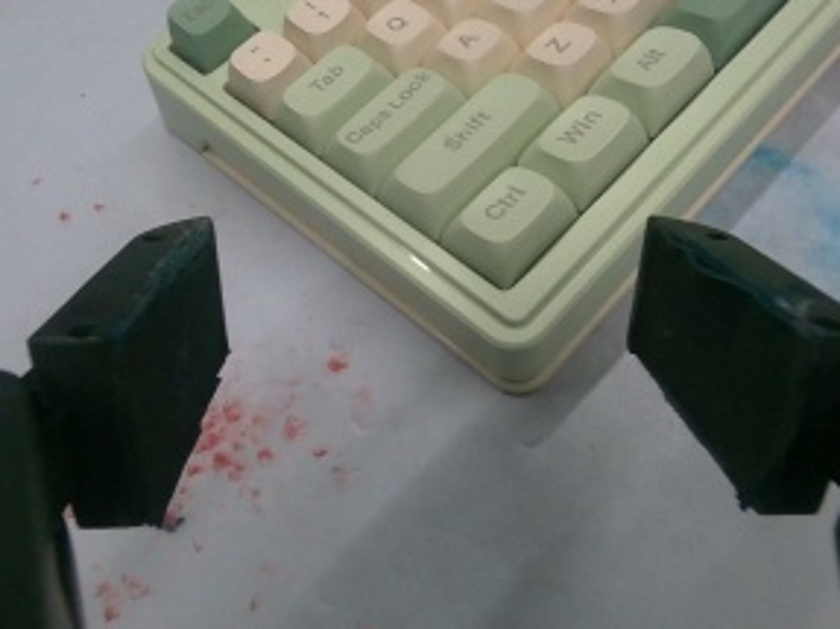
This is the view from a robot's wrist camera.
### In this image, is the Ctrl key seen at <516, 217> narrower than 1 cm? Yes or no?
no

